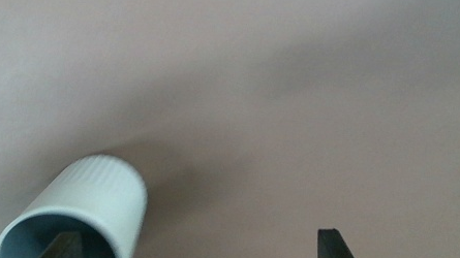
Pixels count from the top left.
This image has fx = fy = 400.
How much lateral travel brings the tool tip in line with the cup at pixel (102, 198)? [centimeters] A rough figure will do. Number only. Use signs: + is right.
-7
How much farther forward along the tool axis is the cup at pixel (102, 198) than the fingertips? [centimeters] A rough figure will do. Number only.
10
